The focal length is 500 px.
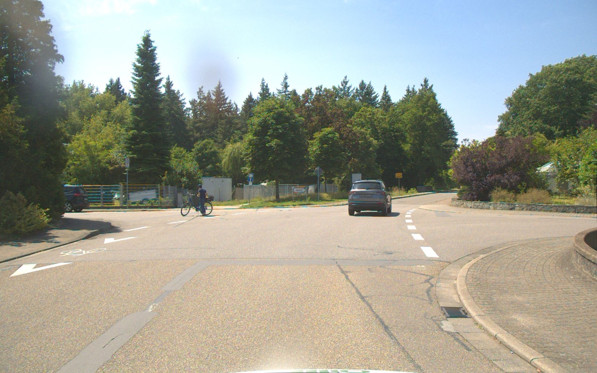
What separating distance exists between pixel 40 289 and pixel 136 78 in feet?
122

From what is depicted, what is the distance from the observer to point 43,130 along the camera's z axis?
768 inches

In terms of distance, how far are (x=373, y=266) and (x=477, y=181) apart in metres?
24.8

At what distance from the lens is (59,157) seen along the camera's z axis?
2055 centimetres

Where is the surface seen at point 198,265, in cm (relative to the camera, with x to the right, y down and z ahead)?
(-199, 149, 957)

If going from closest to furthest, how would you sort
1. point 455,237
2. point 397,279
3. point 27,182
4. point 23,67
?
point 397,279 < point 455,237 < point 27,182 < point 23,67

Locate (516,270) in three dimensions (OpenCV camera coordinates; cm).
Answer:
(373, 145, 877)

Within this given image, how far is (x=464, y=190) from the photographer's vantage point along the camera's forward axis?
38235 millimetres

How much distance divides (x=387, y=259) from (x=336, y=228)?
252 inches

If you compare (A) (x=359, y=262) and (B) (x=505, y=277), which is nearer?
(B) (x=505, y=277)

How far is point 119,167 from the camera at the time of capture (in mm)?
40270

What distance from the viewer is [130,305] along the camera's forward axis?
6.51 m

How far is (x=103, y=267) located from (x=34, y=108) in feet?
39.4

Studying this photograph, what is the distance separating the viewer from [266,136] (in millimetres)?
45339

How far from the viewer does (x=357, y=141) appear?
58060 mm

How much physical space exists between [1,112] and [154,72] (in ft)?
85.7

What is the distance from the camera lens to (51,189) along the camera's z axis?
58.2 feet

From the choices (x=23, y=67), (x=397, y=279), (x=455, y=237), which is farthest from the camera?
(x=23, y=67)

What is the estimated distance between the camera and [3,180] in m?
16.3

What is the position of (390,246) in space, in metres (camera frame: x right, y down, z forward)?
(2.04, 1.42, 11.78)

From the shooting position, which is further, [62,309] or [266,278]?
[266,278]

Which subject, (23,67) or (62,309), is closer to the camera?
(62,309)

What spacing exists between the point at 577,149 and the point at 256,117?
89.9 feet
